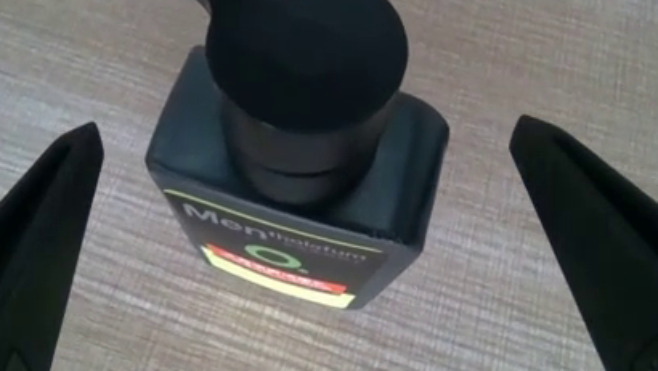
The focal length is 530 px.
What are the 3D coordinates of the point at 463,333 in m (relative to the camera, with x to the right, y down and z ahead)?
(0.049, 0.056, 0.207)

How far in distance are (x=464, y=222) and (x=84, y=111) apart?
0.168m

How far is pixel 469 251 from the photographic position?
0.217 meters

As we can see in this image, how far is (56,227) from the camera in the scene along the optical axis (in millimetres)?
87

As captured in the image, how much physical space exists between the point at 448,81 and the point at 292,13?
6.61 inches

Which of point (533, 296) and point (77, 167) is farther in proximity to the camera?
point (533, 296)

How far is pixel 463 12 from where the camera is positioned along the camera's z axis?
249 mm

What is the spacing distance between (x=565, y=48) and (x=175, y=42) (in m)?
0.179

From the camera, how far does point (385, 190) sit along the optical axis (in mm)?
112

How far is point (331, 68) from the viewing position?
79mm

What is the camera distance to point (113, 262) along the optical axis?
0.651ft

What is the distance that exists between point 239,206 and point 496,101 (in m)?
0.164

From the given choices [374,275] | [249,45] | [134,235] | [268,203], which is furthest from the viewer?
[134,235]

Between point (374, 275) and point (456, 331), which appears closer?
point (374, 275)

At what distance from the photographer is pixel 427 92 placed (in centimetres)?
23.5

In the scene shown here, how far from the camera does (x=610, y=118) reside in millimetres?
243

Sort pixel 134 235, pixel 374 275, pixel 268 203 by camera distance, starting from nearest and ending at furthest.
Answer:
1. pixel 268 203
2. pixel 374 275
3. pixel 134 235

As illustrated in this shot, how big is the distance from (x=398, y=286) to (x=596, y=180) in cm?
11.8

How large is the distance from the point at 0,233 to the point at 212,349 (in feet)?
0.420

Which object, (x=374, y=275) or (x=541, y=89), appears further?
(x=541, y=89)

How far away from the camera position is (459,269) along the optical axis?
214 millimetres

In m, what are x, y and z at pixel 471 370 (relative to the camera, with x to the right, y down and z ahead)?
(0.051, 0.068, 0.203)

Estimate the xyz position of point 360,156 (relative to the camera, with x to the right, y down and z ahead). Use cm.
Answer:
(0.5, -0.5, 9.3)
